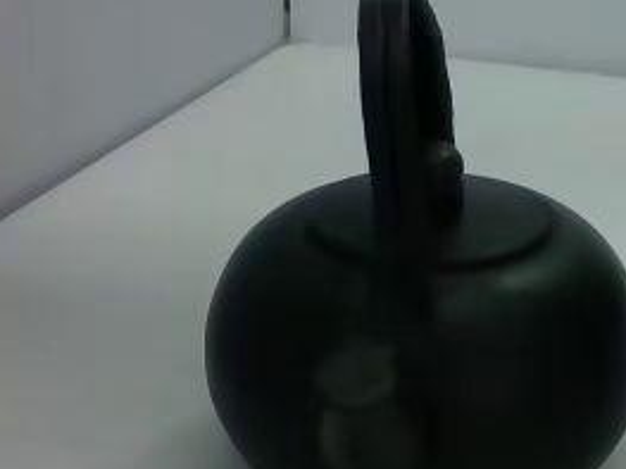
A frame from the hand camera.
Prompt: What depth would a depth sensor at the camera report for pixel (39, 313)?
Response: Somewhere near 0.569 meters.

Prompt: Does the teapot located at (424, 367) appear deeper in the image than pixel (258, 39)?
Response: no

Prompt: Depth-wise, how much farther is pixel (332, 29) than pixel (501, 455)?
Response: That's about 0.515 meters.

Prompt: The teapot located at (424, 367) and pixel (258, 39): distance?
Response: 0.515 meters

